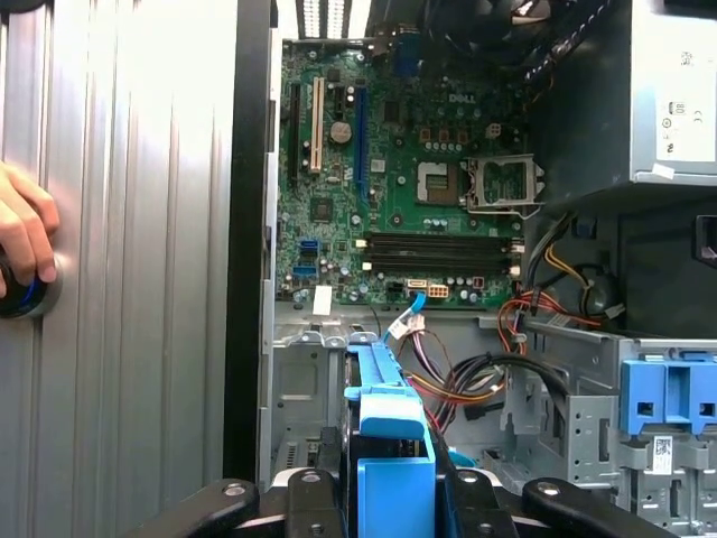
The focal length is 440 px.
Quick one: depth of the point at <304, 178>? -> 16.4 inches
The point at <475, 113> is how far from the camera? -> 16.7 inches
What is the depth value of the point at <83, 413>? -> 16.4 inches
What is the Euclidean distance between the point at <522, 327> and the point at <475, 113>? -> 8.2 inches
